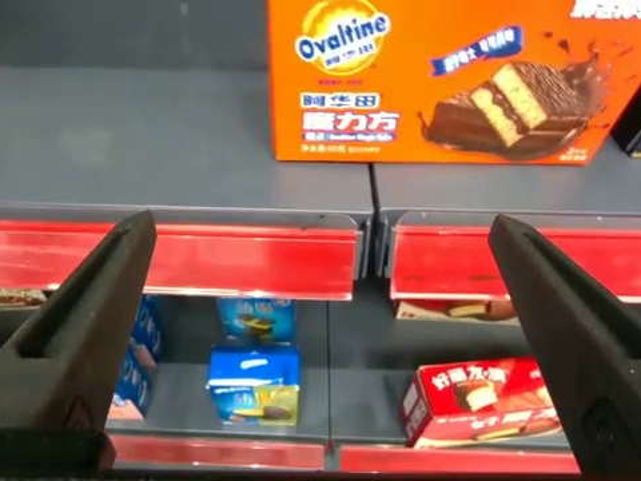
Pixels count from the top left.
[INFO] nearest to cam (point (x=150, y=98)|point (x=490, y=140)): point (x=490, y=140)
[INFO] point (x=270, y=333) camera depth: 59.1 cm
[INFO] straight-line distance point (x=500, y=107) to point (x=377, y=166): 6.9 cm
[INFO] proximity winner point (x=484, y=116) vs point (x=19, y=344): point (x=19, y=344)
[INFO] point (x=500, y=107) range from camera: 22.8 cm
